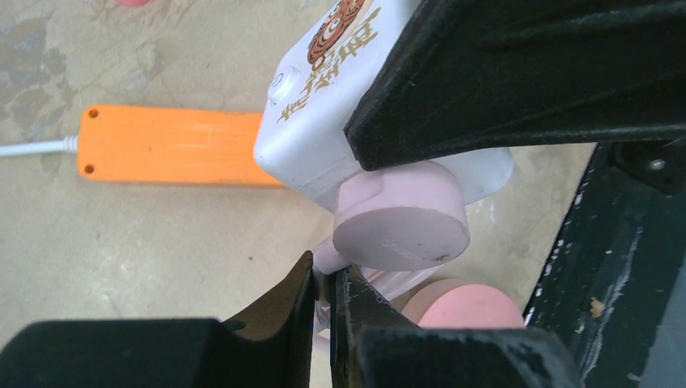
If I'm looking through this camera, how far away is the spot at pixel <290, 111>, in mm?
~93 millimetres
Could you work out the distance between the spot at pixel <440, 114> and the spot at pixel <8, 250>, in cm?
~30.0 centimetres
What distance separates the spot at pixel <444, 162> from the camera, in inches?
~3.6 inches
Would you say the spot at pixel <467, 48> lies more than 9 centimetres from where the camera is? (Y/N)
N
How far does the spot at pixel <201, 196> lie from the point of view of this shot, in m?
~0.255 metres
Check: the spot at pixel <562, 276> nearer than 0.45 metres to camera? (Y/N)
Y
